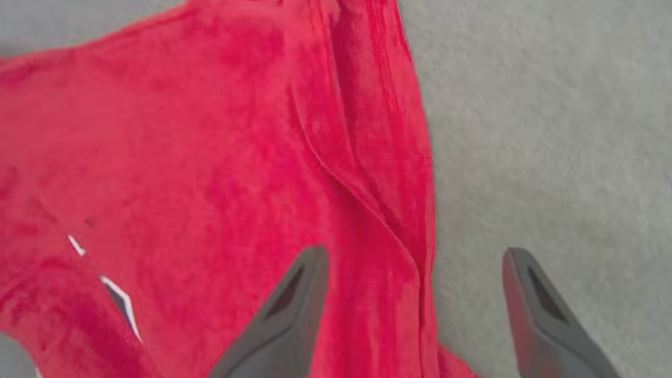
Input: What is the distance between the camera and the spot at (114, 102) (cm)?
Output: 24.0
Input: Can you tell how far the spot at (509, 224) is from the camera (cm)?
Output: 18.9
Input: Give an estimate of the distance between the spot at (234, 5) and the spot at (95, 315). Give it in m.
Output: 0.159
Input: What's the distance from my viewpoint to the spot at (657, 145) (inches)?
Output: 7.1
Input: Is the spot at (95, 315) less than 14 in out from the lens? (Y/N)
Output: Y
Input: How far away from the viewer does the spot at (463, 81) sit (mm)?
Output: 210
